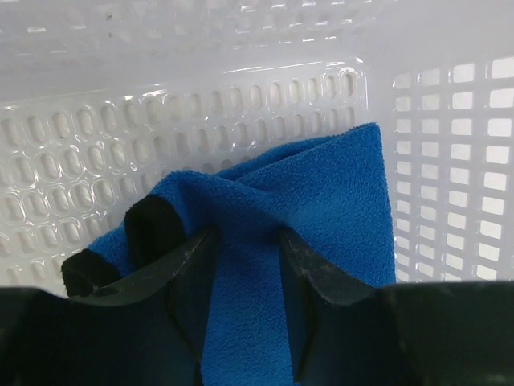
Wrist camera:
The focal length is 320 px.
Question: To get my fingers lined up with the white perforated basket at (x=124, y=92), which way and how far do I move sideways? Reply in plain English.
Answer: Should be 5.3 cm left.

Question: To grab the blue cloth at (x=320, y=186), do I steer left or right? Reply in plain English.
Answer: I'd say right.

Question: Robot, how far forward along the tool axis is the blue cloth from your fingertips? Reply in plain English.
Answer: It's 0.8 cm.

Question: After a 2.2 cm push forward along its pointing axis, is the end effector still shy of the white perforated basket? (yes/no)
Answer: Yes

